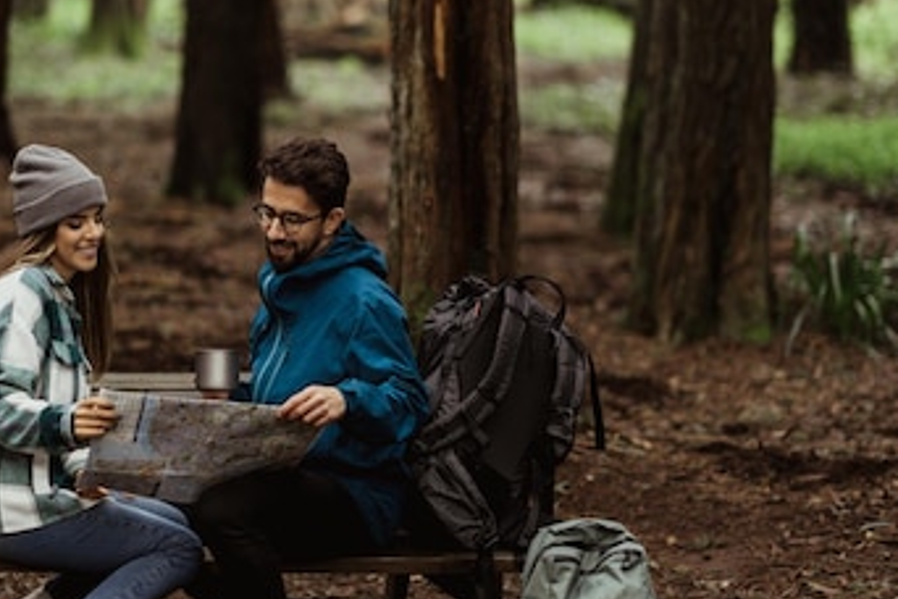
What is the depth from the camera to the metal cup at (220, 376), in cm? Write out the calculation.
Edges: (217, 347), (217, 399)
Actual size across the view: about 12.5 cm
Size in the image = 399 - 347 = 52 px
Focal length: about 2570 px
Distance from the camera = focal length * actual size / size in the image = 2570 * 12.5 / 52 = 617.8 cm
